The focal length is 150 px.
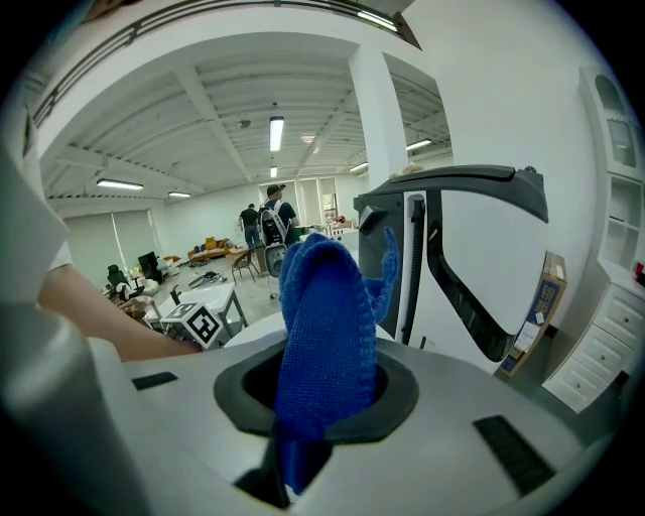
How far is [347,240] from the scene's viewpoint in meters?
3.57

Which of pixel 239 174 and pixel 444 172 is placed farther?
pixel 239 174

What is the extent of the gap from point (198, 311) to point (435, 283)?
1.775ft

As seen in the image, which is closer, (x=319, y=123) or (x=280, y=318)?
(x=280, y=318)

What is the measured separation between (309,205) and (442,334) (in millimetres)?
4884

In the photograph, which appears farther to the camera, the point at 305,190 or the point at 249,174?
the point at 305,190

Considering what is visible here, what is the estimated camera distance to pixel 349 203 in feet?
16.34

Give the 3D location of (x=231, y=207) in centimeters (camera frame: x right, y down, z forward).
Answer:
(-277.2, -151.6, 423.8)

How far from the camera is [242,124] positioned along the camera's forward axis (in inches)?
56.04

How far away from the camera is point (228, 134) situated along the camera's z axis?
1.97 m

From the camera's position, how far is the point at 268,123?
6.532 ft

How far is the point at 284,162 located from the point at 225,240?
2982mm

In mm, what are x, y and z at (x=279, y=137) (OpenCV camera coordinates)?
(-654, -1904, 2050)

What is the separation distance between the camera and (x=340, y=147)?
11.474 ft

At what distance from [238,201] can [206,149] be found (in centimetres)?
215.7

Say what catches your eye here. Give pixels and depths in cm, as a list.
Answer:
- blue knitted cloth (329,302): 8.0 cm

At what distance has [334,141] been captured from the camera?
3.10m

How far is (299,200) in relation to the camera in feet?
15.42
